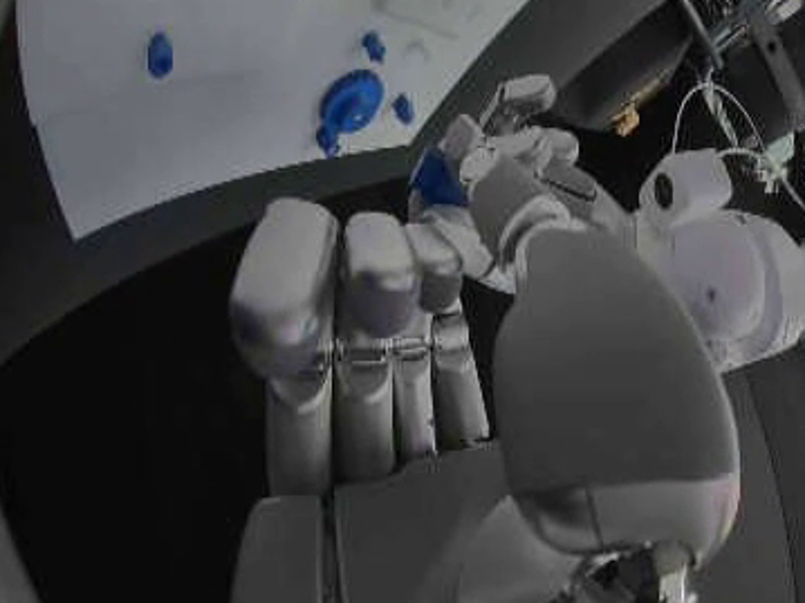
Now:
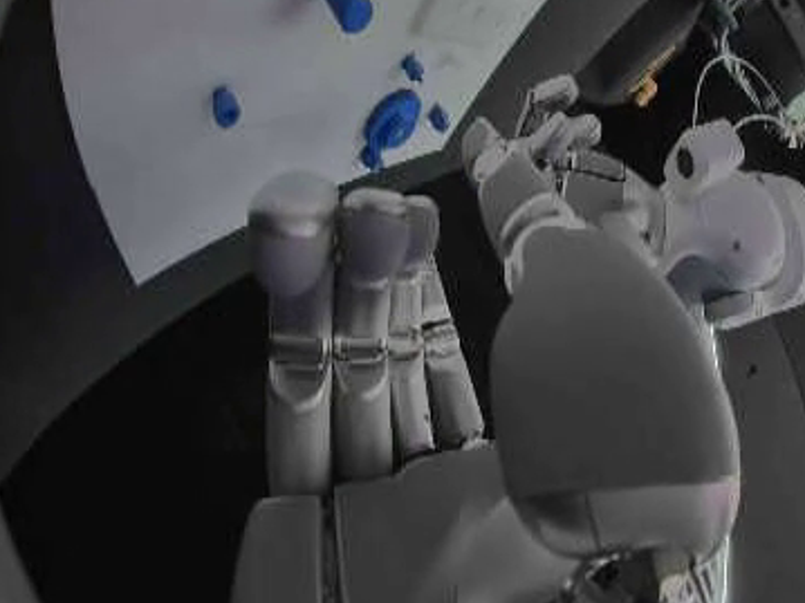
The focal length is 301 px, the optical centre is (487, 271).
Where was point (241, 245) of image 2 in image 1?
[184, 213]
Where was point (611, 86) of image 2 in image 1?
[593, 111]
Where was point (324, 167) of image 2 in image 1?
[275, 140]
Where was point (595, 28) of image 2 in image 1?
[579, 43]
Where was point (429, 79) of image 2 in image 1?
[393, 64]
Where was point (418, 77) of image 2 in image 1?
[379, 58]
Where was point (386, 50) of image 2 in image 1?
[344, 22]
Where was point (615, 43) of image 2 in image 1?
[600, 68]
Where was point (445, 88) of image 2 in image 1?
[411, 77]
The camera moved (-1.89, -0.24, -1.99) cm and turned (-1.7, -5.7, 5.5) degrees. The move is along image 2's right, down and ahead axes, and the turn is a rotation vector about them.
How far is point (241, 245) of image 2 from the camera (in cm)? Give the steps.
Same point in image 1: (184, 213)
Lens distortion: too large to triangulate
Depth ≈ 22.8 cm
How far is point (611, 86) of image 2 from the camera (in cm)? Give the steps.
Same point in image 1: (593, 111)
Lens distortion: too large to triangulate
Depth ≈ 110.3 cm
